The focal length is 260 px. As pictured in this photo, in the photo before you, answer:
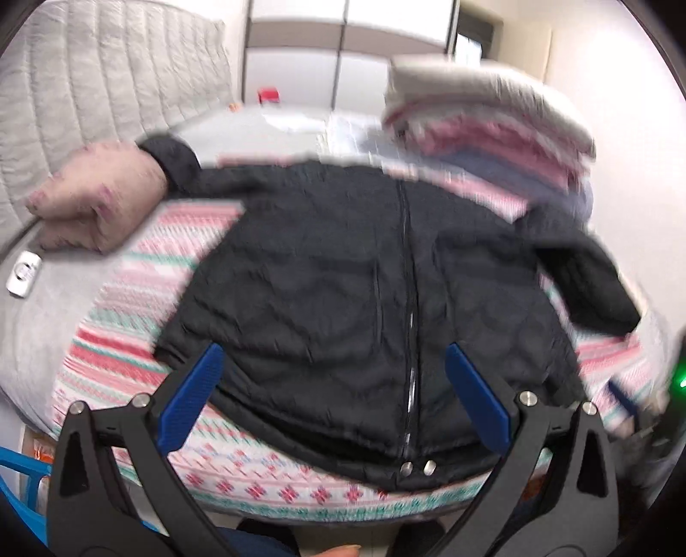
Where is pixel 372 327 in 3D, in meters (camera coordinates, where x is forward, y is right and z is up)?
(0.283, 0.044, -0.066)

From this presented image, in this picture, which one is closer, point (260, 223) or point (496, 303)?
point (496, 303)

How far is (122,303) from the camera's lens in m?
0.298

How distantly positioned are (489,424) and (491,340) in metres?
0.233

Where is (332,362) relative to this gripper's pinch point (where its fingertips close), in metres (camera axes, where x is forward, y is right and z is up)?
(0.117, 0.000, -0.058)

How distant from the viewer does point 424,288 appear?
339 millimetres

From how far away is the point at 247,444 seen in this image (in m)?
0.208

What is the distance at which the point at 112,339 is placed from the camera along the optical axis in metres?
0.253

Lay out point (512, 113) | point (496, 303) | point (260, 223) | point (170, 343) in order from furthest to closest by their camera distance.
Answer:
point (512, 113) > point (260, 223) > point (496, 303) > point (170, 343)

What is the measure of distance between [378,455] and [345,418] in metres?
0.049

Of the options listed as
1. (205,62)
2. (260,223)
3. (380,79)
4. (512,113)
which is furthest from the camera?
(380,79)

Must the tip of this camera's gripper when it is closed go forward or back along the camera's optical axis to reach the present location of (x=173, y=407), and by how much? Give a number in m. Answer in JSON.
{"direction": "back", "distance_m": 0.065}

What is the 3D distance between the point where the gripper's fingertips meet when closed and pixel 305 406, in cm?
12.2

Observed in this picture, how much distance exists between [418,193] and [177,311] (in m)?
0.541

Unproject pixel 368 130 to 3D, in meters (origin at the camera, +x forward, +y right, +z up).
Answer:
(1.166, 0.176, 0.672)

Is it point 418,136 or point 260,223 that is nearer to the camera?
point 260,223

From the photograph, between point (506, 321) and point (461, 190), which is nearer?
point (506, 321)

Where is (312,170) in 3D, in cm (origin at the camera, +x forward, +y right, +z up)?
(60.9, -5.0, 23.5)

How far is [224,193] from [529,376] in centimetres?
60.3

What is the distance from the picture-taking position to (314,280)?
338 mm

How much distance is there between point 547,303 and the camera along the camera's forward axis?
0.335 meters

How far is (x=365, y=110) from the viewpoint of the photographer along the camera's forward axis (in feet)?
6.525

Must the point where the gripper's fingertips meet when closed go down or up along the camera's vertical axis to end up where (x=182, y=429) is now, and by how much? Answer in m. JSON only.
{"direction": "down", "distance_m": 0.021}

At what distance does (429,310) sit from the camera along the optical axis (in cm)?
30.4

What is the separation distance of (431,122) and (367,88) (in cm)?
155.5

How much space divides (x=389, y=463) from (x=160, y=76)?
1333mm

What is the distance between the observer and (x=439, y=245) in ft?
1.464
